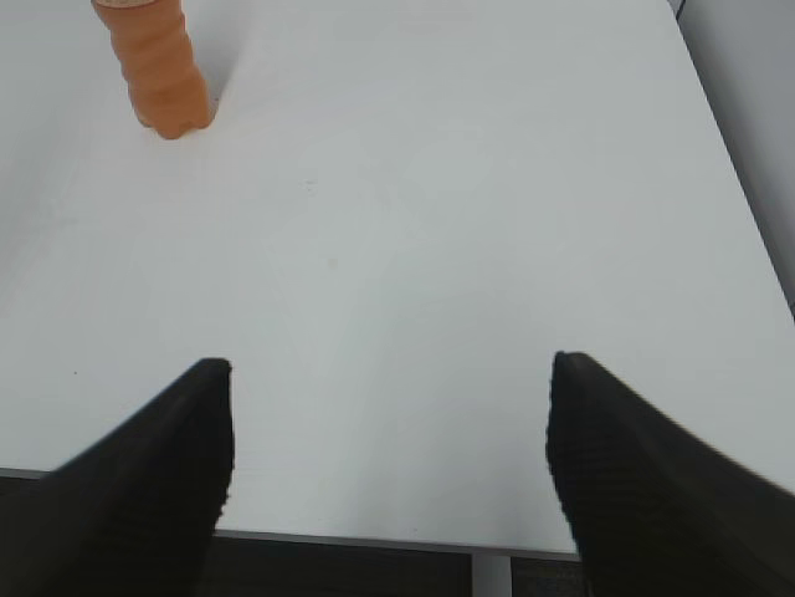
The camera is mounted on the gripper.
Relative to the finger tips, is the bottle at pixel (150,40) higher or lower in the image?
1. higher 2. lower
1
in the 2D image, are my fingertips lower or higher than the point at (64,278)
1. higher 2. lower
2
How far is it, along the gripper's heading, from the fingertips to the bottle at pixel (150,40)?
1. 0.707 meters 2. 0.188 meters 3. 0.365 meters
3
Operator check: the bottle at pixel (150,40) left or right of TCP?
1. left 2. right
1
